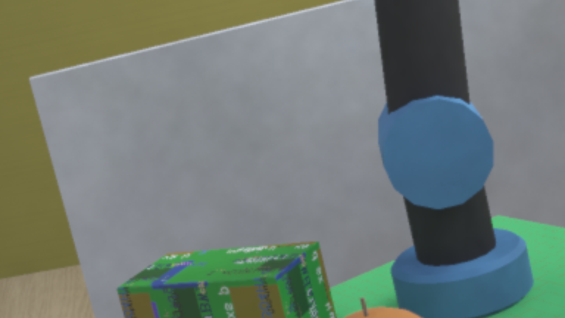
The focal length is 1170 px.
Using depth, how far is the box located at (228, 317) from pixel (109, 181)?
[A] 0.414 m [B] 0.236 m
A

Estimate how far from the lens the box located at (228, 317) is.
[A] 0.752 m [B] 0.523 m
A

Is pixel (347, 268) at a shallower depth than pixel (349, 295)?
[A] No [B] Yes
A

